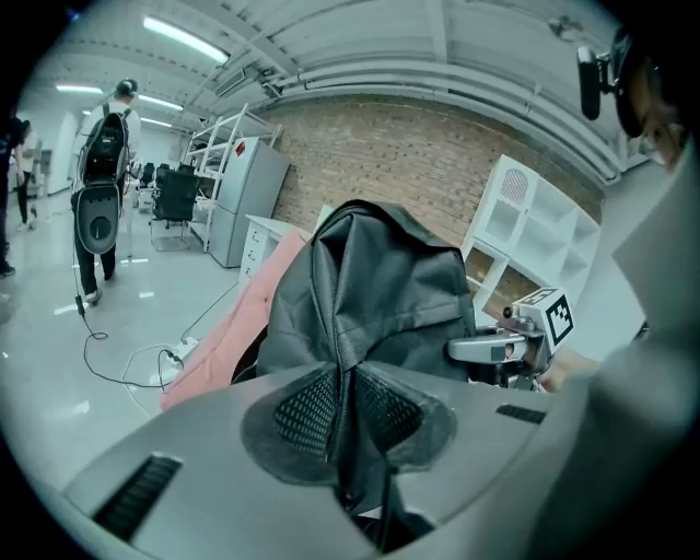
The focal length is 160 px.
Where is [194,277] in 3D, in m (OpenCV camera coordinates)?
(-1.639, -0.038, 1.375)

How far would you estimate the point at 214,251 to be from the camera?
174.6 cm

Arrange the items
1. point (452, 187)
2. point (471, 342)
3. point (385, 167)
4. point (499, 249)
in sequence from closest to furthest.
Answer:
point (471, 342) < point (499, 249) < point (452, 187) < point (385, 167)

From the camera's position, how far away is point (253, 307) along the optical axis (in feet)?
1.54

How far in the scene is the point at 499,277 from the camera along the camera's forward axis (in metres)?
0.85

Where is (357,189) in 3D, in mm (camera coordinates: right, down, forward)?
(85, -903, 1508)

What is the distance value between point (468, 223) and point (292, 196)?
1911 mm

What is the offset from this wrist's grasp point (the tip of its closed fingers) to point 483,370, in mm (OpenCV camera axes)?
(172, 66, 57)

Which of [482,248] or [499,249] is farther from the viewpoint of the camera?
[482,248]

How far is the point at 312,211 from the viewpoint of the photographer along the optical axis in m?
1.76

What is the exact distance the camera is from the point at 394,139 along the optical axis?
127.2cm

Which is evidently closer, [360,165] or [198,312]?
[198,312]

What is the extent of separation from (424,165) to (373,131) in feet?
2.20

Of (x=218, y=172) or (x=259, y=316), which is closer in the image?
(x=259, y=316)

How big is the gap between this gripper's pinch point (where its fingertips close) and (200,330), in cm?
142.2

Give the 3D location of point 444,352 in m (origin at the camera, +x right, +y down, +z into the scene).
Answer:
(0.113, 0.085, 0.169)

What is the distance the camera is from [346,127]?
4.732 ft

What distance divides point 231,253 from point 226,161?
1.20 metres

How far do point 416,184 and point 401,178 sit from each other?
141mm

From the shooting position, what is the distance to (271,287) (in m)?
0.54

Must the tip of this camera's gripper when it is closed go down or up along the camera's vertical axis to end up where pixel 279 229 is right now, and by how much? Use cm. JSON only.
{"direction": "up", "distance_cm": 50.3}

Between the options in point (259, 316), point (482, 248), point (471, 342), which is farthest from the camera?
point (482, 248)

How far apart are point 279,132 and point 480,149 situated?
2.52m

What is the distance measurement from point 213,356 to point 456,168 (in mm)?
1862

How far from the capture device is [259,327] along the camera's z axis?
1.512 feet

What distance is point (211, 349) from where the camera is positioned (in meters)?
0.32

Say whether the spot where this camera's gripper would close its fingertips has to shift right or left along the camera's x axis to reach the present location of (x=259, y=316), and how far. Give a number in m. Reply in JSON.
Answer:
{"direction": "left", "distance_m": 0.287}
